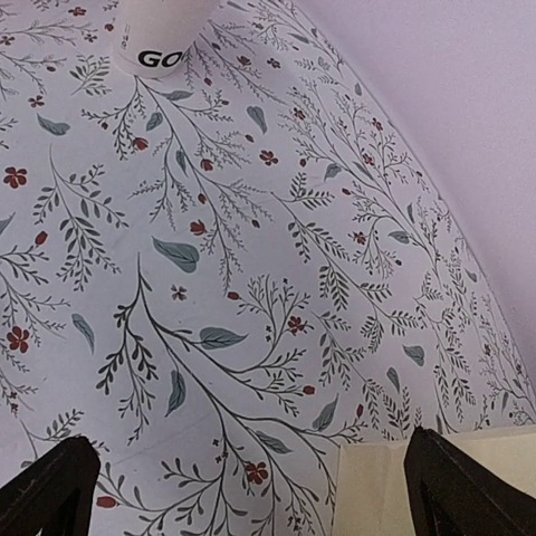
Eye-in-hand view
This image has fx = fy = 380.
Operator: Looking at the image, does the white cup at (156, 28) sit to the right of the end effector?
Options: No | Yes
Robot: No
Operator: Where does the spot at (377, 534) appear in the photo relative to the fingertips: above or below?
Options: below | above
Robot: below
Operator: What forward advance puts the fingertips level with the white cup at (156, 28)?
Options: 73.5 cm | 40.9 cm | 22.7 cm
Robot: 22.7 cm
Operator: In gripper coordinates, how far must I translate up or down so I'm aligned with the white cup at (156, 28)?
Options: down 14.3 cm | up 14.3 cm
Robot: up 14.3 cm
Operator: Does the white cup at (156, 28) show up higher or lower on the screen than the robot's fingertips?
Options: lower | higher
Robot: higher
